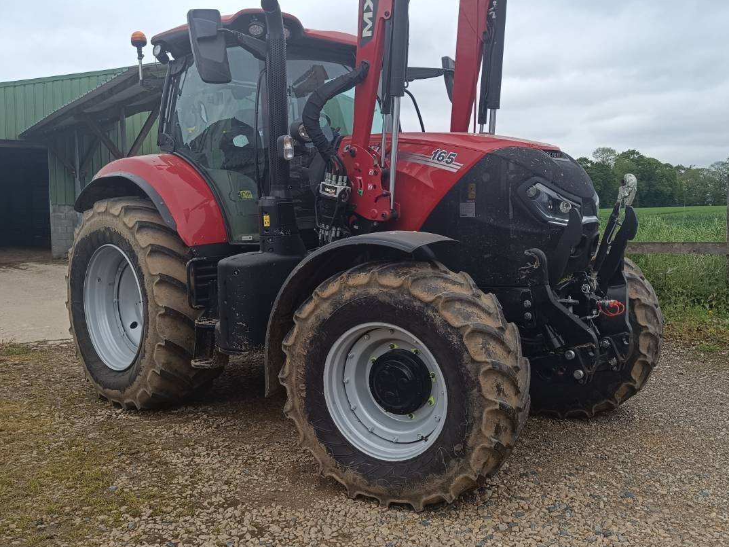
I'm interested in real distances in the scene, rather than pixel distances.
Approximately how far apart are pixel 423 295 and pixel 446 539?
951 mm

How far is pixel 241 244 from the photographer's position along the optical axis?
13.8 feet

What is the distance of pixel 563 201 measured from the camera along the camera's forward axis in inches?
136

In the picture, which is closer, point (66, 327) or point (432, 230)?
point (432, 230)

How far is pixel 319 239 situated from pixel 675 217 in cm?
1608

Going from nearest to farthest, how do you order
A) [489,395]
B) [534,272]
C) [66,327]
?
1. [489,395]
2. [534,272]
3. [66,327]

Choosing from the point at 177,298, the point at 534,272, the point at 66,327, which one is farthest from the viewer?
the point at 66,327

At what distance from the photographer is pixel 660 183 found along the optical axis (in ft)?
99.9

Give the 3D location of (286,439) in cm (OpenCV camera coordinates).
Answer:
(-42, 90, 381)

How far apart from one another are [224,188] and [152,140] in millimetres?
14093

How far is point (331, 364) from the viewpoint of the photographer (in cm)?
319

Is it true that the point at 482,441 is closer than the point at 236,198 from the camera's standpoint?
Yes

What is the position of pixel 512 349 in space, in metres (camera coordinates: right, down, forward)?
(0.58, 0.30, 2.78)

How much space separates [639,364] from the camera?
3989 mm

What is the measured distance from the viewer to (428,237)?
315 cm

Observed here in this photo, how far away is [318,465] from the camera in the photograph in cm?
337

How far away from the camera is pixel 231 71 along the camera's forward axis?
168 inches

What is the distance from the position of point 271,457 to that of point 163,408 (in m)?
1.13

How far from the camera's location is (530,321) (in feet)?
10.9

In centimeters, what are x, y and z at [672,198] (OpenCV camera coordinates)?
(1585, -385, 3624)

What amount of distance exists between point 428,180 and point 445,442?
132cm

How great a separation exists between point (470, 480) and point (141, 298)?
2.46m
